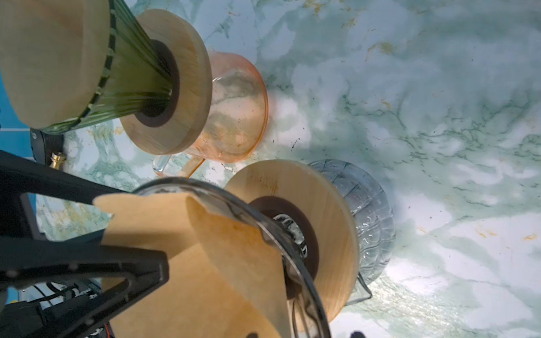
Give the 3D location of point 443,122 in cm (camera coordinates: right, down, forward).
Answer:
(13.4, -3.4, 20.1)

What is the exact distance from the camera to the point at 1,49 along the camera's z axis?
19.7 centimetres

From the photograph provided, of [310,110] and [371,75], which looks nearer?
[371,75]

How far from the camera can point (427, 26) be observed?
0.21 m

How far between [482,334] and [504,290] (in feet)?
0.12

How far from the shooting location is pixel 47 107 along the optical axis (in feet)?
0.57

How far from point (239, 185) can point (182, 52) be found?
0.10m

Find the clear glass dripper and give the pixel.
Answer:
(314,292)

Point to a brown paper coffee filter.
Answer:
(194, 292)

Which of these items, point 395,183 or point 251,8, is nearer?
point 395,183

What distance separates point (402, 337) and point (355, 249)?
149 millimetres

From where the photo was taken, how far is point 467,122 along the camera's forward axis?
192mm

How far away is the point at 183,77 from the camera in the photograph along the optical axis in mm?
209

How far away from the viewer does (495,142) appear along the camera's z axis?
182 mm

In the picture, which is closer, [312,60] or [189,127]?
[189,127]

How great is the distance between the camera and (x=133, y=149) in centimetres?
42.1

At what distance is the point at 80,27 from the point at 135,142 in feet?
0.32

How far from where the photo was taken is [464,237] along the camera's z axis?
19.4 centimetres

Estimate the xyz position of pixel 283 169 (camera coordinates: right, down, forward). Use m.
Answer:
(0.009, 0.001, 0.158)
